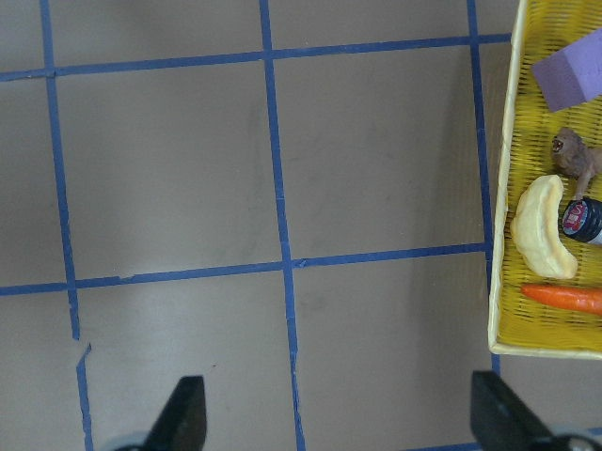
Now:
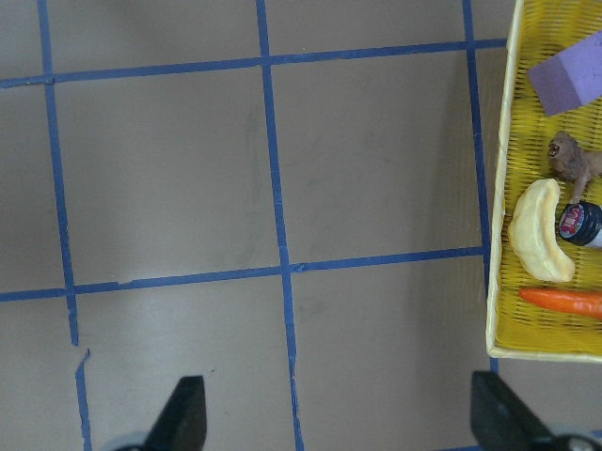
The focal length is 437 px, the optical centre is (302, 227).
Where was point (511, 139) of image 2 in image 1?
[514, 135]
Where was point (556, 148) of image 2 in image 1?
[560, 144]
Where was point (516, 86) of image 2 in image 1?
[520, 82]
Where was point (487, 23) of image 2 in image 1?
[491, 18]
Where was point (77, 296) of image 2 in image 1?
[78, 290]
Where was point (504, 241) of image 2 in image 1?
[507, 237]
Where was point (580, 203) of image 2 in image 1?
[584, 199]
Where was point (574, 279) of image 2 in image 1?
[576, 276]
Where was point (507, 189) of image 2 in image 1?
[510, 185]
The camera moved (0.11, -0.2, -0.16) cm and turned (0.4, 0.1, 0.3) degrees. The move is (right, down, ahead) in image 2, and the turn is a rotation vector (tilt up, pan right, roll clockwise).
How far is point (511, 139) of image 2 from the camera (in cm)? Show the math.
Same point in image 1: (514, 135)
Lens distortion: small
Corrected for the turn = (514, 135) rotated by (-0.4, -0.1, -0.3) degrees = (512, 137)
Parallax in y = 137 − 139 = -2 px, too small to triangulate
Depth by eye ≈ 49.9 cm
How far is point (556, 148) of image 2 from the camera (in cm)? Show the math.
Same point in image 1: (560, 144)
Lens distortion: small
Corrected for the turn = (560, 144) rotated by (-0.4, -0.1, -0.3) degrees = (558, 146)
Parallax in x = 558 − 556 = 2 px, too small to triangulate
Depth by eye ≈ 47.2 cm
